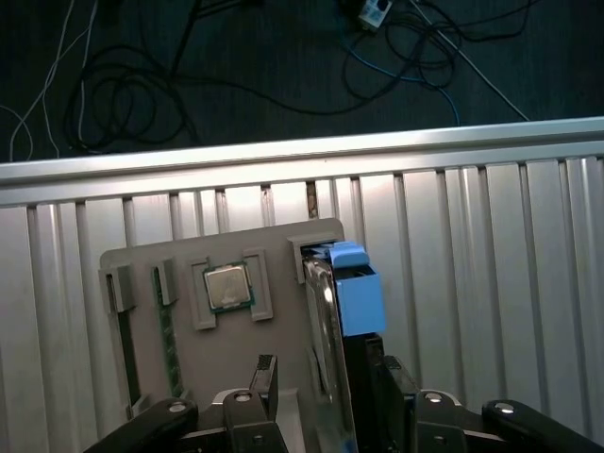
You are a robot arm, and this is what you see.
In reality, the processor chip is 3 cm wide.
